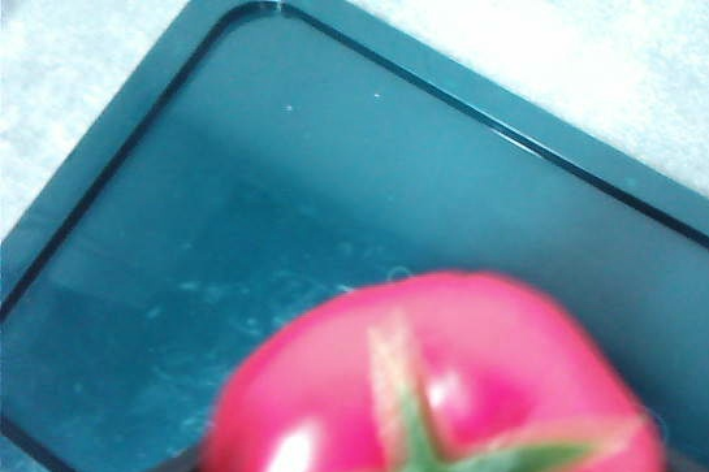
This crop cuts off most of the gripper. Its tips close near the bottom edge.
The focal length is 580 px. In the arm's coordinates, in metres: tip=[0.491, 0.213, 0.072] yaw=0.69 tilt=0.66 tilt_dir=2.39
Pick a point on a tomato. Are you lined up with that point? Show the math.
Tomato: at (437, 457)
Going straight down, the gripper lands at: (431, 451)
Offset right in the image ~ 0.004 m
Offset up in the image ~ -0.002 m
Image right, in the arm's axes = (cos(yaw), sin(yaw)) = (cos(0.69), sin(0.69)) = (0.771, 0.637)
Image up, in the arm's axes = (-sin(yaw), cos(yaw)) = (-0.637, 0.771)
Move = offset right * image right + offset up * image up = 0.004 * (0.771, 0.637) + (-0.002) * (-0.637, 0.771) = (0.004, 0.001) m
New position = tip + move = (0.491, 0.213) + (0.004, 0.001) = (0.495, 0.214) m
Length of the move = sqrt(0.004**2 + 0.001**2) = 0.004 m
Lined up (within 0.02 m)? 0.004 < 0.02, so yes
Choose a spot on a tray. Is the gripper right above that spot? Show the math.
Tray: at (260, 196)
Going straight down, the gripper lands at: (431, 451)
Offset right in the image ~ -0.048 m
Offset up in the image ~ 0.069 m
Image right, in the arm's axes = (cos(yaw), sin(yaw)) = (cos(0.69), sin(0.69)) = (0.771, 0.637)
Image up, in the arm's axes = (-sin(yaw), cos(yaw)) = (-0.637, 0.771)
Move = offset right * image right + offset up * image up = -0.048 * (0.771, 0.637) + 0.069 * (-0.637, 0.771) = (-0.081, 0.023) m
New position = tip + move = (0.491, 0.213) + (-0.081, 0.023) = (0.410, 0.236) m
Length of the move = sqrt((-0.081)**2 + 0.023**2) = 0.084 m
Lined up (within 0.02 m)? 0.084 >= 0.02, so no
